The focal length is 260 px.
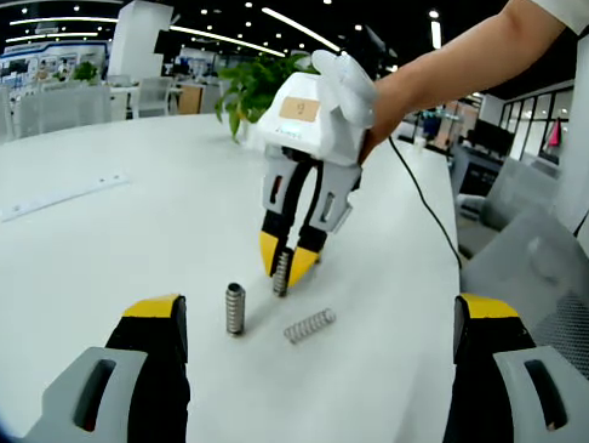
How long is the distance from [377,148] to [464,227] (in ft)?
2.497

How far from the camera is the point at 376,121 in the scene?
0.696 ft

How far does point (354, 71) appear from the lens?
0.130 metres

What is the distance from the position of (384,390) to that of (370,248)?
0.235 metres

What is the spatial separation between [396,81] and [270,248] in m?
0.202

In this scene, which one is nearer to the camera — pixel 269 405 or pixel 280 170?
pixel 269 405

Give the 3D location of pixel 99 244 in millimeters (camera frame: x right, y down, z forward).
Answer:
(-251, 38, 261)

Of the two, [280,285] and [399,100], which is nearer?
[399,100]

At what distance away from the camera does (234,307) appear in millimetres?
192

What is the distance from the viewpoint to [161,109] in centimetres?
268.7

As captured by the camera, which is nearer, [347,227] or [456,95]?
[456,95]

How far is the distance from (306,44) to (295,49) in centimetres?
30.7

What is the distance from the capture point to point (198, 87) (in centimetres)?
399.4

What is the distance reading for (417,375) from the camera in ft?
0.631

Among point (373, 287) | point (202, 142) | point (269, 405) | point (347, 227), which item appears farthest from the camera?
point (202, 142)

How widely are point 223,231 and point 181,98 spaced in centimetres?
486.6

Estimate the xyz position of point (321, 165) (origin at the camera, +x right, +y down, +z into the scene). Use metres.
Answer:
(0.024, -0.048, 0.219)

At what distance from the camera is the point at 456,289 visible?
1.025ft

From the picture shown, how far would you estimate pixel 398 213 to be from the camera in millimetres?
523

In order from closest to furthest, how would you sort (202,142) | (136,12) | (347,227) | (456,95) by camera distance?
(456,95), (347,227), (202,142), (136,12)

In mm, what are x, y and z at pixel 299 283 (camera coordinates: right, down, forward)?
(6, 72, 293)

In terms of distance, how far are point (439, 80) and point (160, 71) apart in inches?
248.69

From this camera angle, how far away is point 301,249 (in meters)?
0.236
